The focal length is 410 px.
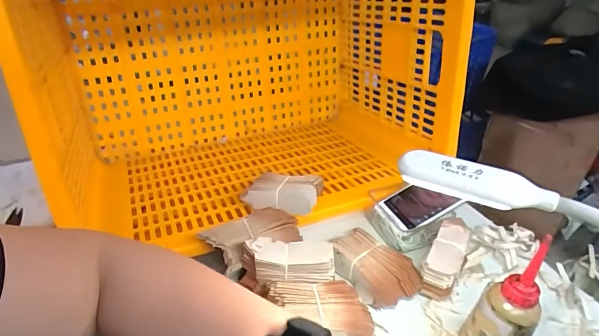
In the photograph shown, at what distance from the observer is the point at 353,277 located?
54.7 centimetres

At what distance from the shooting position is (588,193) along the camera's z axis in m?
1.527

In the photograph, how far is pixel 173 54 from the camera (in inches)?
32.15

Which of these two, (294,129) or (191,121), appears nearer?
(191,121)

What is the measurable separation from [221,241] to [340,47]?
1.897ft

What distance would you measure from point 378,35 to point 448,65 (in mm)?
190

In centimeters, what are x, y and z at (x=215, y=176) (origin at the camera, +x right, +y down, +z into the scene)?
(-16.1, 1.6, 77.5)

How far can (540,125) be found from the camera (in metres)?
1.520

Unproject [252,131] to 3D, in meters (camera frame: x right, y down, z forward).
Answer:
(-0.110, -0.085, 0.940)

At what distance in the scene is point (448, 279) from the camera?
20.22 inches

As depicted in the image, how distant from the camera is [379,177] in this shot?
29.56 inches

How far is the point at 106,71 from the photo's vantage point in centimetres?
77.3

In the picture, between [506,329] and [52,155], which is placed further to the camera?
[52,155]

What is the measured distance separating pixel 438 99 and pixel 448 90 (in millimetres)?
23

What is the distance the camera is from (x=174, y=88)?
84.3 centimetres

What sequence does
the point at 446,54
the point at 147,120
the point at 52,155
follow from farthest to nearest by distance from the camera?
the point at 147,120, the point at 446,54, the point at 52,155

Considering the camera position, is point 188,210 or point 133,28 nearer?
point 188,210

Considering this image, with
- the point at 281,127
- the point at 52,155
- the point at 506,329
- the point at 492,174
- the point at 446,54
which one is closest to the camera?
the point at 492,174

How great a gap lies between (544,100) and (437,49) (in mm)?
1029

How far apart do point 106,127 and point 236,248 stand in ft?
1.482

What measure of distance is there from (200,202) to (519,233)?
1.654 ft

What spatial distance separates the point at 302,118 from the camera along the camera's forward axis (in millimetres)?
977

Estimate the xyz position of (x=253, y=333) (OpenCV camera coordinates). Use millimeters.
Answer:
(-30, 108, 264)
